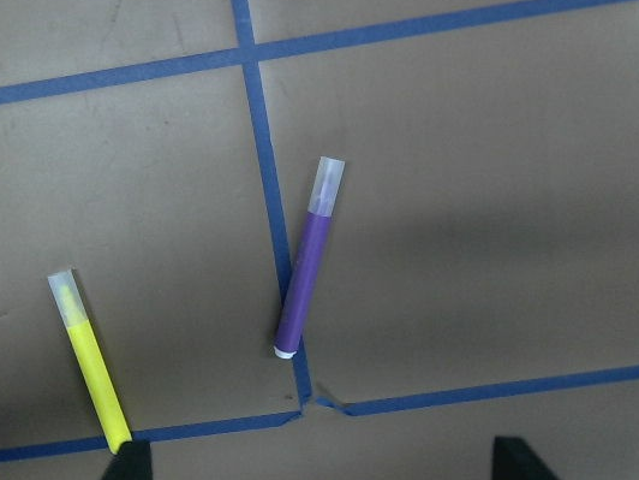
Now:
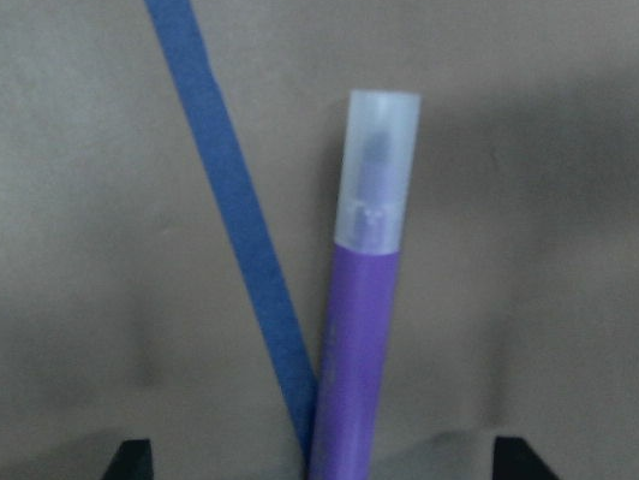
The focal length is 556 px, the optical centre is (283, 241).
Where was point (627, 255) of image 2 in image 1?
[416, 231]
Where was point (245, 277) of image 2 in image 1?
[269, 220]
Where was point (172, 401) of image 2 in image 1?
[229, 270]
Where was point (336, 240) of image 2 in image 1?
[308, 209]
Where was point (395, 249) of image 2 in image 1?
[330, 216]
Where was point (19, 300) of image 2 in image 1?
[173, 218]
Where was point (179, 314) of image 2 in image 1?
[240, 233]
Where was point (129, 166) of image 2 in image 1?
[231, 170]
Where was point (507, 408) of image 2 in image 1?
[366, 288]
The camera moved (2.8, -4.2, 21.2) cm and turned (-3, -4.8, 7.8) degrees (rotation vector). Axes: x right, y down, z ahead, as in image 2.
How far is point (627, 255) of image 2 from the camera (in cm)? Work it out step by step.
Match in image 1: (416, 231)
Lens distortion: small
Without the rotation = (416, 231) rotated by (3, 4.8, -7.8) degrees = (462, 180)
Parallax in x = 462 - 627 = -165 px
Pixels from centre = 462 - 283 = 179 px
Depth = (focal length * move right - pixels from centre * move ahead) / parallax = (556 * 2.8 - 179 * 21.2) / (-165) = (1556.8 - 3794.8) / (-165) = -2238 / (-165) = 13.6 cm
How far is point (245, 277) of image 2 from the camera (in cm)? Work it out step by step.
Match in image 1: (269, 220)
Lens distortion: small
Without the rotation = (269, 220) rotated by (3, 4.8, -7.8) degrees = (311, 190)
Parallax in y = 190 - 277 = -87 px
Pixels from centre = 190 - 241 = -51 px
Depth = (focal length * move down - pixels from centre * move ahead) / parallax = (556 * (-4.2) - (-51) * 21.2) / (-87) = (-2335.2 - (-1081.2)) / (-87) = -1254 / (-87) = 14.4 cm
